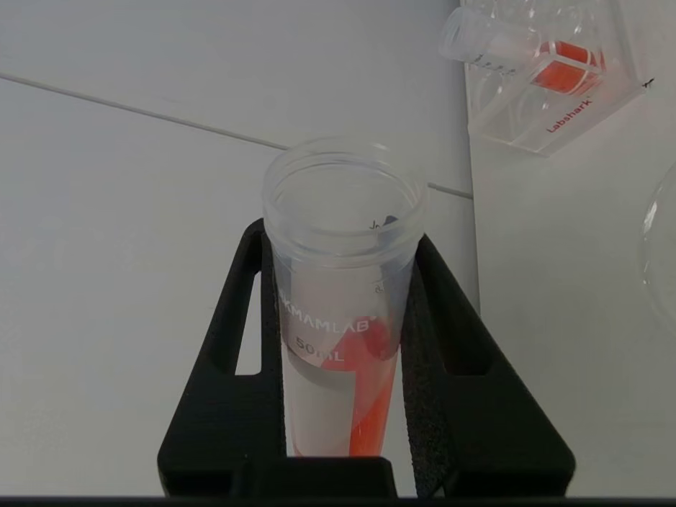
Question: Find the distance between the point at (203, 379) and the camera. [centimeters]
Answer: That's 7.6 centimeters.

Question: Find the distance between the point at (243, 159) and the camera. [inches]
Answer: Approximately 15.8 inches.

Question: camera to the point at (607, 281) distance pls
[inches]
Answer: About 12.5 inches from the camera.

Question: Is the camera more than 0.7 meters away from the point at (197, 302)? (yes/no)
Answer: no

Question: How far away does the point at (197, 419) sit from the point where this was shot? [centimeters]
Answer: About 6.9 centimeters from the camera.

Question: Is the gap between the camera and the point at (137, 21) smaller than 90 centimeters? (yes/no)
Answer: yes

